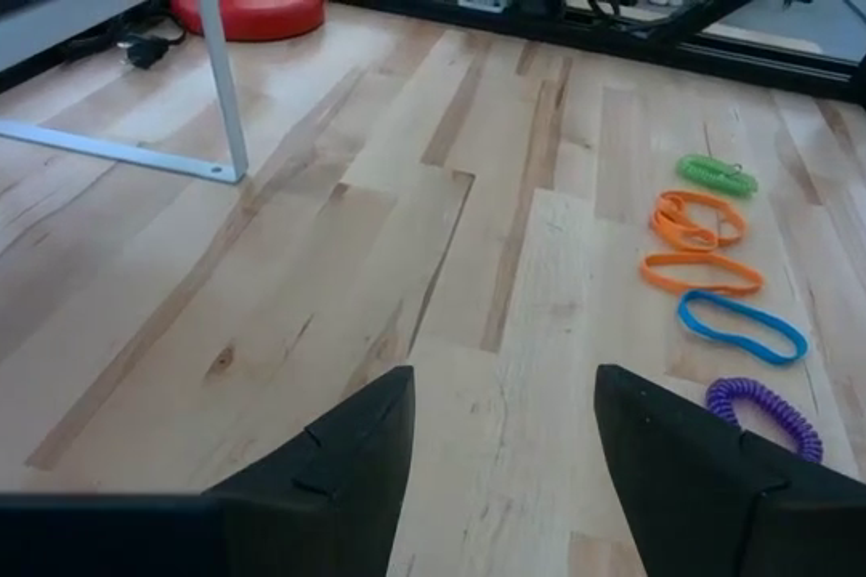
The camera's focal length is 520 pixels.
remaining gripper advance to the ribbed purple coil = 134 mm
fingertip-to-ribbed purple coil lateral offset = 129 mm right
